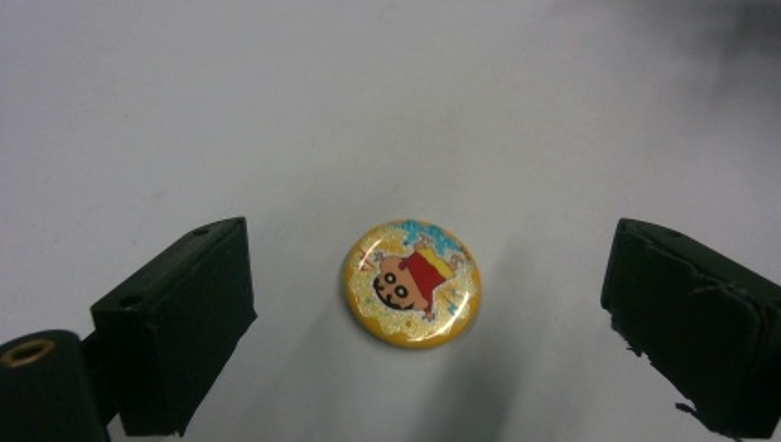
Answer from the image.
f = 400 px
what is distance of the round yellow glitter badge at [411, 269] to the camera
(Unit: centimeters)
Close to 13.0 cm.

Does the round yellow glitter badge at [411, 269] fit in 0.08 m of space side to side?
Yes

